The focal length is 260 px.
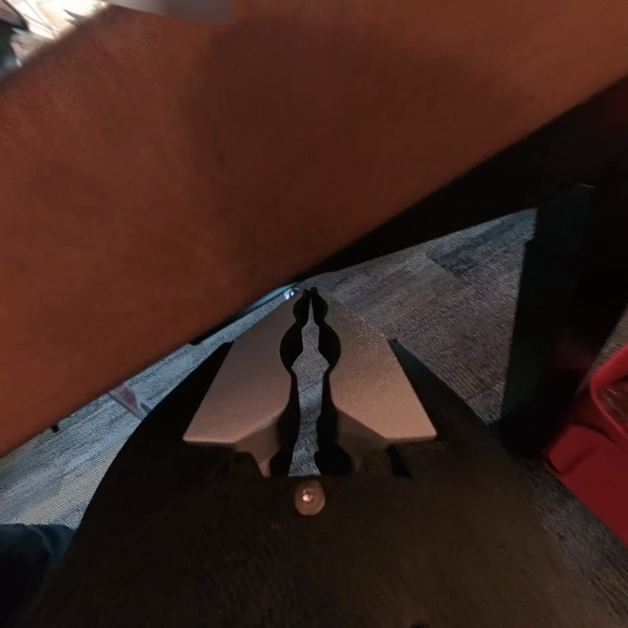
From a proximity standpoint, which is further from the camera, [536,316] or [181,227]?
[536,316]

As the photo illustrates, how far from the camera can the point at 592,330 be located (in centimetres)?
22.0

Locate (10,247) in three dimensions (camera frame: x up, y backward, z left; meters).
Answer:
(0.010, -0.039, 0.045)

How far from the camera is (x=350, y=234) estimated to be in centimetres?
5.1

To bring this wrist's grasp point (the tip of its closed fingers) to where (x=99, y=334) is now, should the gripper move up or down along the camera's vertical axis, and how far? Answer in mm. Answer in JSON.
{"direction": "down", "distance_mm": 17}

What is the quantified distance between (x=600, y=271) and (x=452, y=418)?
197 mm

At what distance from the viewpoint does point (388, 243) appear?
9.2 cm

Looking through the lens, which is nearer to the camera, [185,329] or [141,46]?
[141,46]

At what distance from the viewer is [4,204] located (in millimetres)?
37

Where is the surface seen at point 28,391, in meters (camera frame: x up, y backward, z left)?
(-0.015, -0.053, 0.057)

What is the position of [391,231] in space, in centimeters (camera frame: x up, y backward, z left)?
(2.8, -8.9, -2.6)

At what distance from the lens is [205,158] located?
0.130 ft

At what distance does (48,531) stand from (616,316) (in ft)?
1.66

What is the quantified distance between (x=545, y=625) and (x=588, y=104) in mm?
125

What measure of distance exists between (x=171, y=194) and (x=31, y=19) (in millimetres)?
505

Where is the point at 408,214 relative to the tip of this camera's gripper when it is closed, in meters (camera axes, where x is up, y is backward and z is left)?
(0.020, 0.066, -0.033)

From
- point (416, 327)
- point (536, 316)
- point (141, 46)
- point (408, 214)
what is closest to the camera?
point (141, 46)

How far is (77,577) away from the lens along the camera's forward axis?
4.4cm

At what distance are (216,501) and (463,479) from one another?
0.167 feet

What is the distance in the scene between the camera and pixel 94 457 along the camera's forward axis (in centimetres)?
107.6

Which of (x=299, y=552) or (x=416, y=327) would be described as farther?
(x=416, y=327)

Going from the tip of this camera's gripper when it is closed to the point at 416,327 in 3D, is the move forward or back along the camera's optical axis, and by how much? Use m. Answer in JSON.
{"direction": "forward", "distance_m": 0.664}

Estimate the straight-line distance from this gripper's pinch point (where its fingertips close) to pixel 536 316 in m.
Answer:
0.21

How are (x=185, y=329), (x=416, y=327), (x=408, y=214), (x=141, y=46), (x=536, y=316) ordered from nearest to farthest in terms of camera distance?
(x=141, y=46) → (x=185, y=329) → (x=408, y=214) → (x=536, y=316) → (x=416, y=327)

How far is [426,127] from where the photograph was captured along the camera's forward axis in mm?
44

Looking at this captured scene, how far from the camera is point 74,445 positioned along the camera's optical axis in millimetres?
1171

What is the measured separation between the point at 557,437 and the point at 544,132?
16.55 inches
